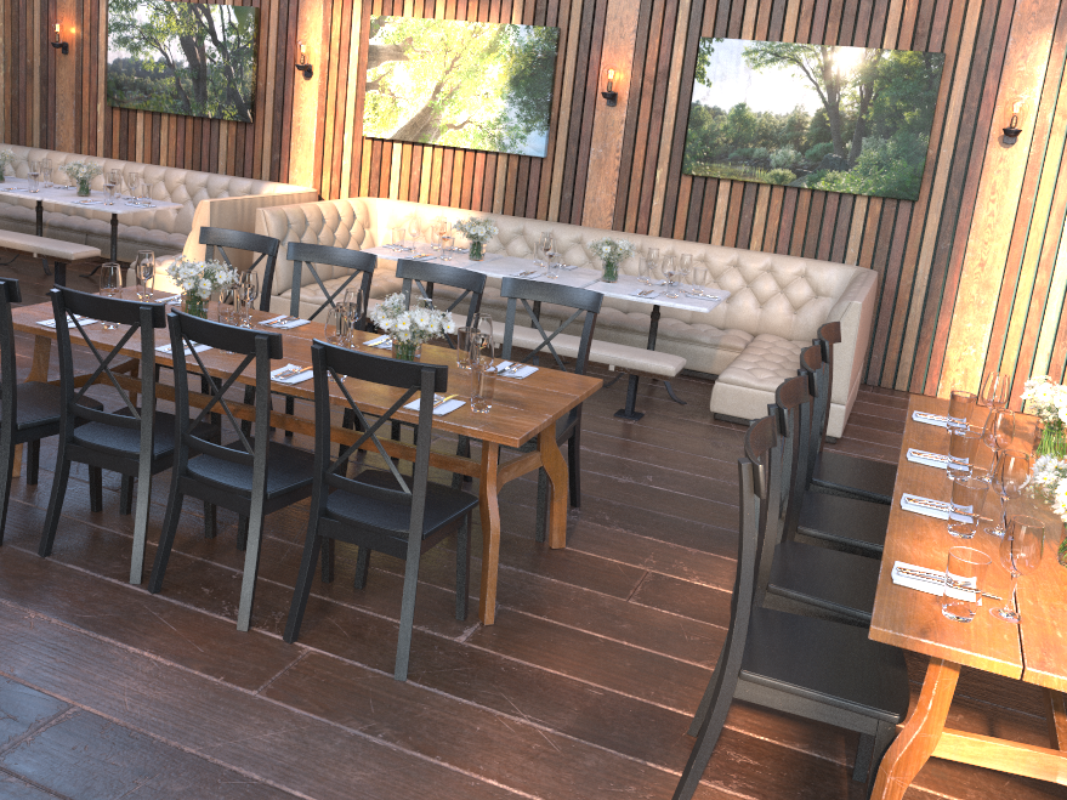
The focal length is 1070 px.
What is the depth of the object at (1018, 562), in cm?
253.9
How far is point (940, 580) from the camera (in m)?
2.69
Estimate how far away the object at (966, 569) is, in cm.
252.2
